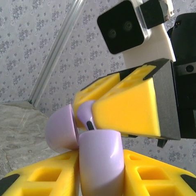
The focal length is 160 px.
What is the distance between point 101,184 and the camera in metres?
0.063

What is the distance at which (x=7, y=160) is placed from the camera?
430mm

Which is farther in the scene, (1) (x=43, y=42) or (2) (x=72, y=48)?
(2) (x=72, y=48)

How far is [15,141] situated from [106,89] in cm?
49.2

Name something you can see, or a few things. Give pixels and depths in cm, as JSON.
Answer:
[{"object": "charging case", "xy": [99, 163], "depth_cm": 6.4}]

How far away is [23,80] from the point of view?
751 mm

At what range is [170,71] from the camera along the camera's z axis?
0.384 feet

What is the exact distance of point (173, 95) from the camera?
0.117 meters

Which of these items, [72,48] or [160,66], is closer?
[160,66]

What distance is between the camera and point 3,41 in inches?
22.40

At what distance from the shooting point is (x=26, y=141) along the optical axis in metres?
0.536

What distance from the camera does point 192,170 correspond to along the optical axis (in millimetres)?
627

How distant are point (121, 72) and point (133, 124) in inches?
2.76

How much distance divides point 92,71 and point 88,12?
0.275 meters

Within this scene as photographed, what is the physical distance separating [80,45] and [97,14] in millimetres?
159

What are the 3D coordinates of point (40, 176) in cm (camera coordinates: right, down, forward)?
(-2.4, 3.3, 6.6)

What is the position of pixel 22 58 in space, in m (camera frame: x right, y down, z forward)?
(-0.323, -0.167, 0.679)

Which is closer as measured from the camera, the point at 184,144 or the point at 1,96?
the point at 184,144
